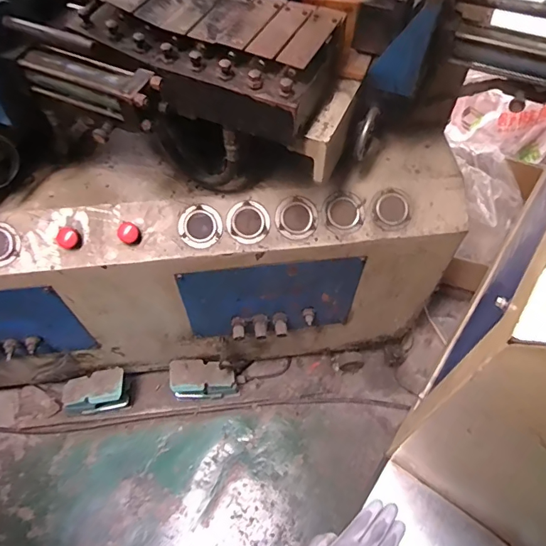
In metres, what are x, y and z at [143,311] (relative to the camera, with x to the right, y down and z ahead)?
(-0.322, 0.096, 1.118)

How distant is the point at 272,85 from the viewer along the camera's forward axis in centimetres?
68.5

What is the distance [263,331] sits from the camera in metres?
1.197

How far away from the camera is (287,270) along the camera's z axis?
1.036m

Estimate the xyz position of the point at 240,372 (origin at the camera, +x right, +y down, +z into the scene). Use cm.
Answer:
(-10.8, 32.5, 147.1)

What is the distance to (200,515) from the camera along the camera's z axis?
51.34 inches

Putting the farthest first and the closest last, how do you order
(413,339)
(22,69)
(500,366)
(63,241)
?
(413,339)
(63,241)
(22,69)
(500,366)

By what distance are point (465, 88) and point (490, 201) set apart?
0.698 meters

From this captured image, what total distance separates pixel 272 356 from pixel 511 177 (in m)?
0.999

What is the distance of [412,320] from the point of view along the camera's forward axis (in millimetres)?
1345

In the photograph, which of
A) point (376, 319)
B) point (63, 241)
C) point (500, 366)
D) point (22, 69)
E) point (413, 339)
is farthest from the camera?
point (413, 339)

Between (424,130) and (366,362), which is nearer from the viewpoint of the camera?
(424,130)

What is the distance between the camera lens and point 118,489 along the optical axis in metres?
1.341

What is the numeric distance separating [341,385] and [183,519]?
626mm

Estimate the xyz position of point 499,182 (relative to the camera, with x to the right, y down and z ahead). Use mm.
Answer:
(766, -305, 1525)

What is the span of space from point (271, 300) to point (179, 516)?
70.5cm

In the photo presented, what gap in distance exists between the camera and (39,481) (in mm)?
1351

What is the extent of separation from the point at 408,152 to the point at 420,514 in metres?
0.723

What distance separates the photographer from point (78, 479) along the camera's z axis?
135.6 cm

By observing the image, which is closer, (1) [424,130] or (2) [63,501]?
(1) [424,130]

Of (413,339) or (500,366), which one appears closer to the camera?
(500,366)

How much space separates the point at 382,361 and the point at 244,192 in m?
0.877

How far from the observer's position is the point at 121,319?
113.9 cm
